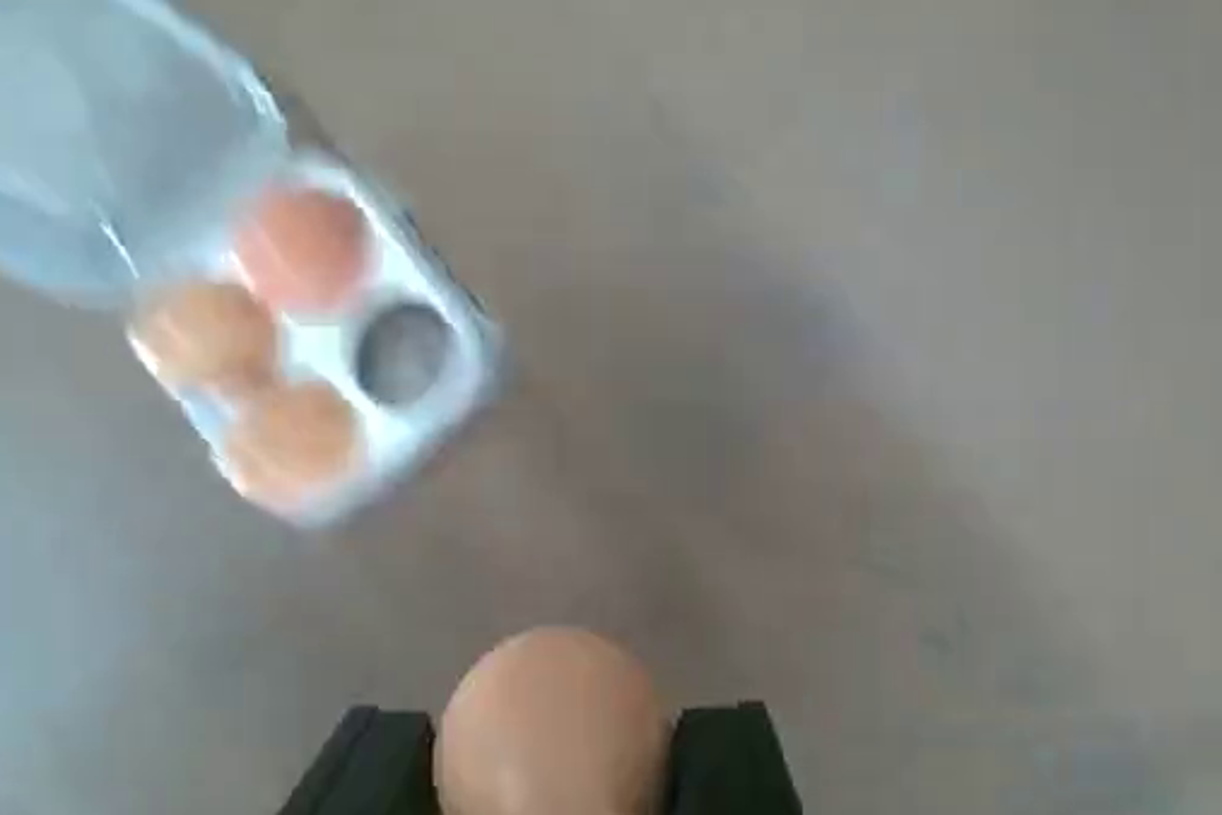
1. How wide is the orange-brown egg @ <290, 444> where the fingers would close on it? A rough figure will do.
Maybe 5 cm.
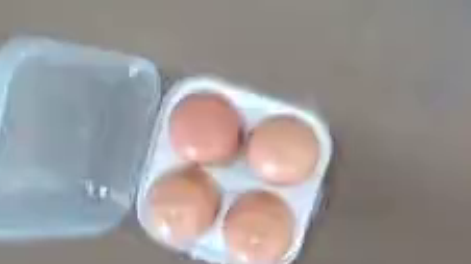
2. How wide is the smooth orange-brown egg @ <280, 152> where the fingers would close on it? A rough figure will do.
Maybe 4 cm.
